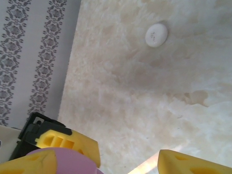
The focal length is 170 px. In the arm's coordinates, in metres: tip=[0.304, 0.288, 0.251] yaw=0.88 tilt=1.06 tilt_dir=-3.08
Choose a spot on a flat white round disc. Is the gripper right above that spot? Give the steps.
Flat white round disc: pixel (156, 34)
Going straight down, the gripper lands at: (231, 143)
Gap right in the image ≈ -0.093 m
Gap up in the image ≈ 0.214 m
Image right, in the arm's axes = (cos(yaw), sin(yaw)) = (cos(0.88), sin(0.88)) = (0.637, 0.771)
Image up, in the arm's axes = (-sin(yaw), cos(yaw)) = (-0.771, 0.637)
Move = gap right × image right + gap up × image up = -0.093 × (0.637, 0.771) + 0.214 × (-0.771, 0.637) = (-0.224, 0.065) m
New position = tip + move = (0.304, 0.288) + (-0.224, 0.065) = (0.080, 0.353) m
Distance to move = √((-0.224)² + 0.065²) = 0.233 m
Lined up (within 0.02 m)? 0.233 ≥ 0.02, so no
